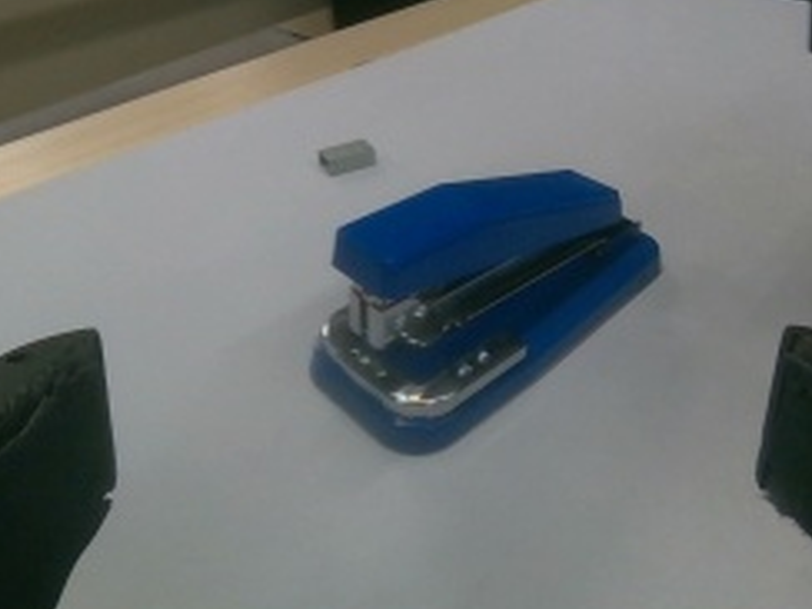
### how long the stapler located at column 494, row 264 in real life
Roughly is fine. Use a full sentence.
Measured end to end, the stapler located at column 494, row 264 is approximately 12 cm.

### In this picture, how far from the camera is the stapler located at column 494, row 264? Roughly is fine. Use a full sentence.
The photo places the stapler located at column 494, row 264 at a depth of 21 cm.

